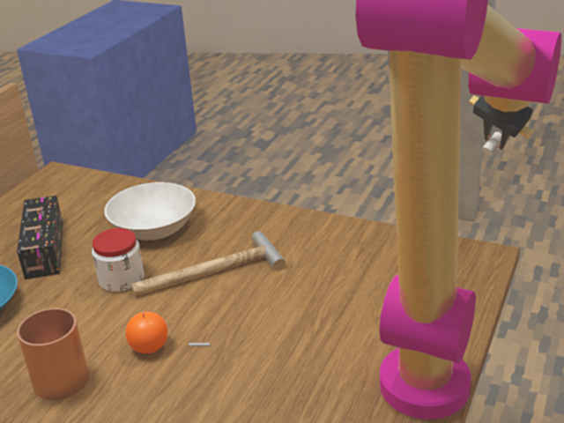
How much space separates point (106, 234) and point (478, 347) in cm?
70.7

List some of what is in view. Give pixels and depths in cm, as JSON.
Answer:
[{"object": "box", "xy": [40, 238], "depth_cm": 154.7}, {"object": "cylinder", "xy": [493, 144], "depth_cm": 140.4}, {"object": "hammer", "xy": [214, 266], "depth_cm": 152.0}, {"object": "bowl", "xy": [151, 210], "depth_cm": 172.9}]

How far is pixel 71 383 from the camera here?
1261 millimetres

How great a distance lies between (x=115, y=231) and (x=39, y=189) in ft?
1.451

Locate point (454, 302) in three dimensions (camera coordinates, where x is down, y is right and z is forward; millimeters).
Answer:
(128, 243, 1117)

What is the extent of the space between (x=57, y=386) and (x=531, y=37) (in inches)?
35.20

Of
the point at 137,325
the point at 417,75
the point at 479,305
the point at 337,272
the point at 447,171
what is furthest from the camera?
the point at 337,272

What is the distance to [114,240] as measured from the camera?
1481mm

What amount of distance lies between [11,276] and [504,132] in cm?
93.5

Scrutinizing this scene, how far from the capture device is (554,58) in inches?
45.39

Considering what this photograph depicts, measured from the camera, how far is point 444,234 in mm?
1013

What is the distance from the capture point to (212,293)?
148.0 centimetres

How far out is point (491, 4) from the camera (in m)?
2.635

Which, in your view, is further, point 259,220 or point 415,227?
point 259,220

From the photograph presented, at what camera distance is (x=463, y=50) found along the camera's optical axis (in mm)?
807

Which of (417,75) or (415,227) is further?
(415,227)

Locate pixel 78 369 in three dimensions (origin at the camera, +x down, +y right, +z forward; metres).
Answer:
(0.252, -0.324, 1.264)

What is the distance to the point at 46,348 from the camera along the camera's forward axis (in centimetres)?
120.9
